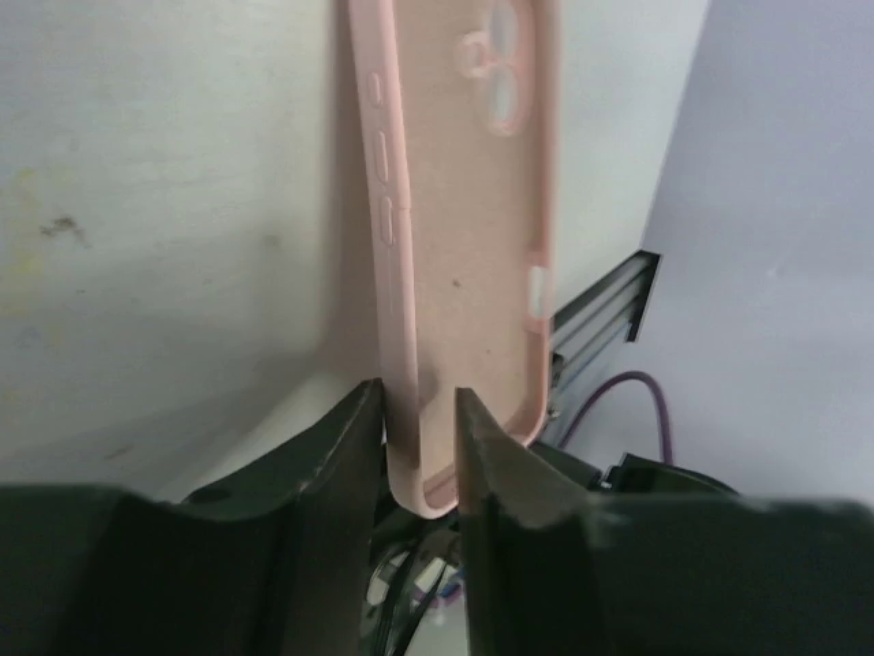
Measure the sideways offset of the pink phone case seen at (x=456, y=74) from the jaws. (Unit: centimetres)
Approximately 1.0 centimetres to the right.
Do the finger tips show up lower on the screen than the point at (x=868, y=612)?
No.
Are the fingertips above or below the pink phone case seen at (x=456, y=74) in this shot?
The fingertips appear below the pink phone case seen at (x=456, y=74) in the shot.
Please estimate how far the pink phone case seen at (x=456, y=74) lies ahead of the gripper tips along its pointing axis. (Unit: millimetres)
Close to 69 millimetres.
